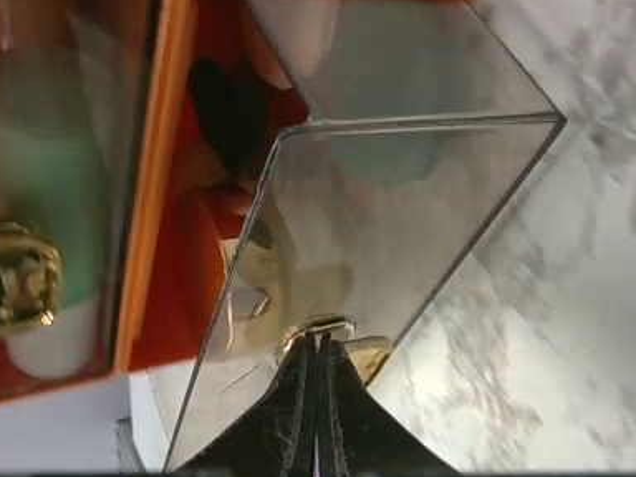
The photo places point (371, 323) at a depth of 18.1 cm.
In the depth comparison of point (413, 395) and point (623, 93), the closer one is point (623, 93).
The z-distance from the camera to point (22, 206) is 15.6 cm.
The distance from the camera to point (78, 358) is 22.0 cm.
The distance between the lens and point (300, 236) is 13.9 cm.
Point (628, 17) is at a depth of 12.7 cm.
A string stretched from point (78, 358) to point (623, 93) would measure 18.3 cm.
